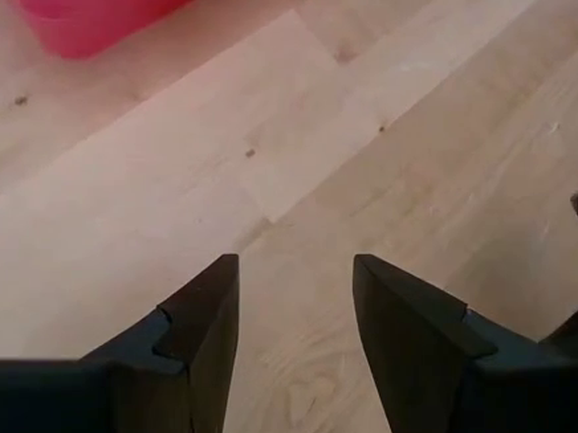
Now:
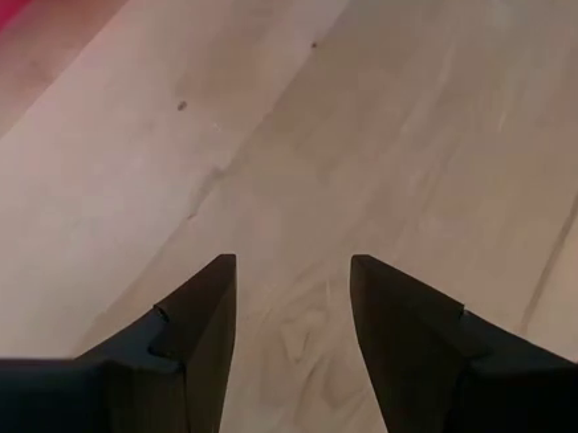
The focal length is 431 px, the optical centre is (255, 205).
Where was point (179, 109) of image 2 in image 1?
[247, 155]
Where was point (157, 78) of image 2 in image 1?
[235, 123]
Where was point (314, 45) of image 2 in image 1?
[382, 129]
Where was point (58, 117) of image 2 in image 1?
[139, 135]
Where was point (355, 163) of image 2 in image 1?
[395, 247]
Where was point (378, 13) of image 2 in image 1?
[446, 115]
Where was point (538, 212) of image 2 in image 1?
hidden
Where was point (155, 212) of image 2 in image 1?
[202, 244]
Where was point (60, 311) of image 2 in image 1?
[90, 315]
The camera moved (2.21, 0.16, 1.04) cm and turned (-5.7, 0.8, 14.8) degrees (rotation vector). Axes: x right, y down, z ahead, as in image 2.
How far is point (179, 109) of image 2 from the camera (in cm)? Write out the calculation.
In image 1: (247, 155)
Lens distortion: small
Without the rotation = (247, 155) rotated by (5.7, -0.8, -14.8) degrees = (223, 116)
Parallax in x = 223 - 179 = 44 px
Pixels from centre = 223 - 255 = -32 px
Depth = (focal length * move right - pixels from centre * move ahead) / parallax = (431 * 2.21 - (-32) * 1.04) / 44 = (952.51 - (-33.28)) / 44 = 985.79 / 44 = 22.4 cm
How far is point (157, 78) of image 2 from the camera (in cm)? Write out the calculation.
In image 1: (235, 123)
Lens distortion: small
Without the rotation = (235, 123) rotated by (5.7, -0.8, -14.8) degrees = (202, 87)
Parallax in x = 202 - 157 = 45 px
Pixels from centre = 202 - 255 = -53 px
Depth = (focal length * move right - pixels from centre * move ahead) / parallax = (431 * 2.21 - (-53) * 1.04) / 45 = (952.51 - (-55.12)) / 45 = 1007.63 / 45 = 22.4 cm
